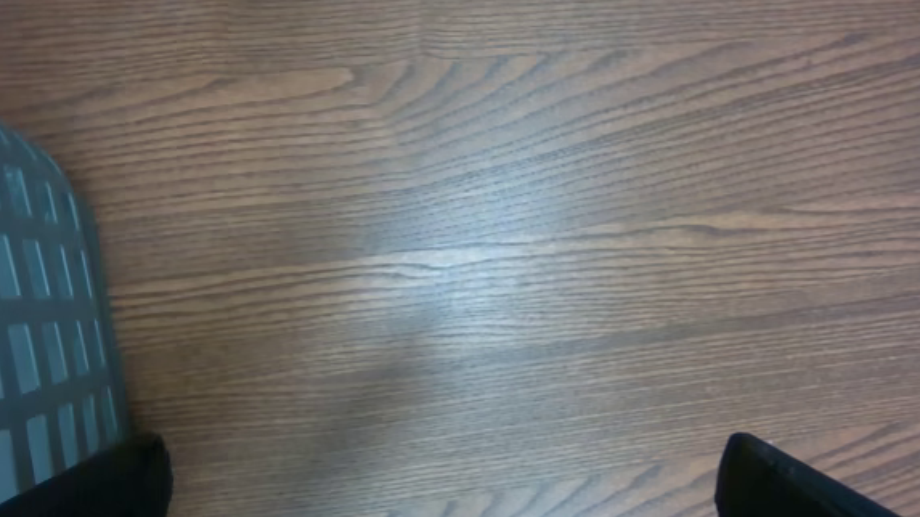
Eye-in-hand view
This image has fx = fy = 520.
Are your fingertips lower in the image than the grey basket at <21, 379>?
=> Yes
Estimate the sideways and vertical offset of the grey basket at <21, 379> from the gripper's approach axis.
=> Left 158 millimetres / down 50 millimetres
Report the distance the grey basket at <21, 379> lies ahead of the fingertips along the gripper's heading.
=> Roughly 89 millimetres
